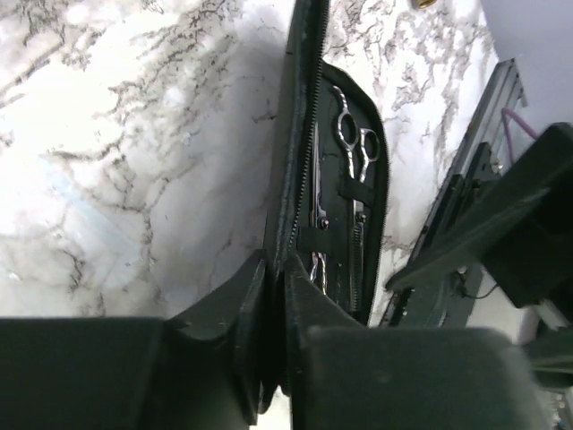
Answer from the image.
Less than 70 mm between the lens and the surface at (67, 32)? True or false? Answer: False
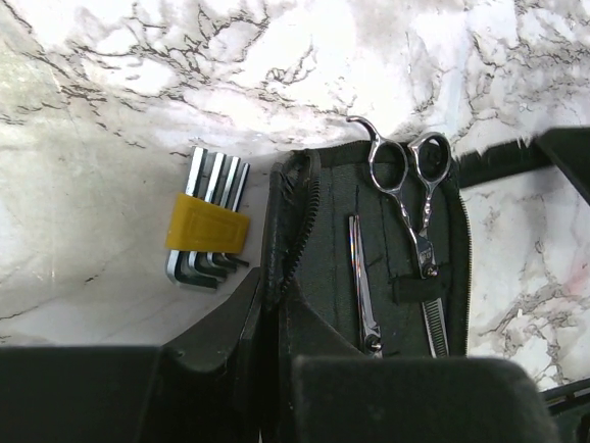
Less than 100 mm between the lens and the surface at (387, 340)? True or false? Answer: False
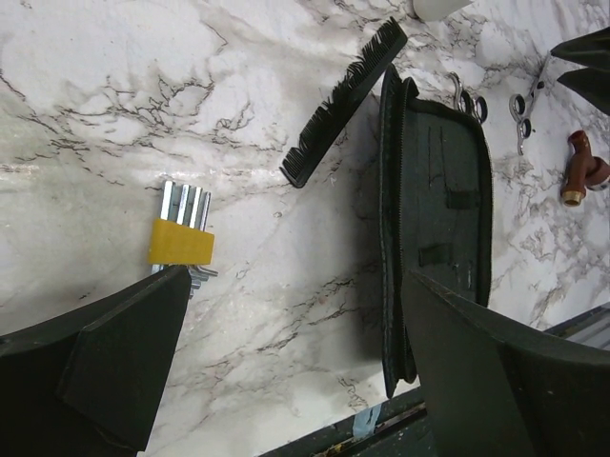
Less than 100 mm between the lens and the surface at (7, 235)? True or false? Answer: False
